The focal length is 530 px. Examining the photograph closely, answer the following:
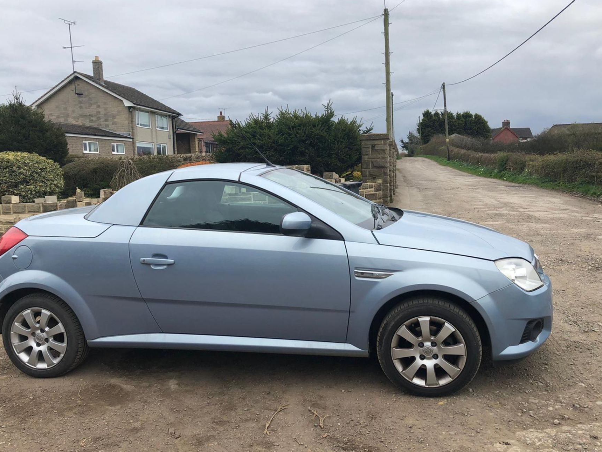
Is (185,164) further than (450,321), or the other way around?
(185,164)

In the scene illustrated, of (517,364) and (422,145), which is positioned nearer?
(517,364)

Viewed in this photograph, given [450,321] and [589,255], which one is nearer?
[450,321]

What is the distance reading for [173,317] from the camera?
3.75m

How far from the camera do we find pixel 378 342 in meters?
3.50

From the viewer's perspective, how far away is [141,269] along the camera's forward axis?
372cm

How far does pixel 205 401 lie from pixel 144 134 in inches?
1646

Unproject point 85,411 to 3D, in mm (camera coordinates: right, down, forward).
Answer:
(-1414, 1216, 3479)

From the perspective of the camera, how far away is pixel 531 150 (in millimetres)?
32181

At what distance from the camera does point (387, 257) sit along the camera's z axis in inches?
137

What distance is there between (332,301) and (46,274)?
6.87 ft

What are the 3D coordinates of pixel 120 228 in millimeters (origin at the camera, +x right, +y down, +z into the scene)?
(-1308, 20, 3866)

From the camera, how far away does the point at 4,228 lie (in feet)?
28.5

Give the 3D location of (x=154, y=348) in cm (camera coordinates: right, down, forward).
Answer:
(-105, 87, 381)

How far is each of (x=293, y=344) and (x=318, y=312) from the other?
0.95 ft

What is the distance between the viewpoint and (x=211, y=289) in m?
3.64

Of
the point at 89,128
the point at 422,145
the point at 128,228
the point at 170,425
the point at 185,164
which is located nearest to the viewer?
the point at 170,425

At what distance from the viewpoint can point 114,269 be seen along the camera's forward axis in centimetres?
376

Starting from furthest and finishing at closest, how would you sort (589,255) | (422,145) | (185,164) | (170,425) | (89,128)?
(422,145) → (89,128) → (185,164) → (589,255) → (170,425)

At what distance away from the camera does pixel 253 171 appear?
4046mm

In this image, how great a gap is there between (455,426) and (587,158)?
58.1ft

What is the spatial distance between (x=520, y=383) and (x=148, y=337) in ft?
8.64

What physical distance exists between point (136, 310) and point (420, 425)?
206 centimetres
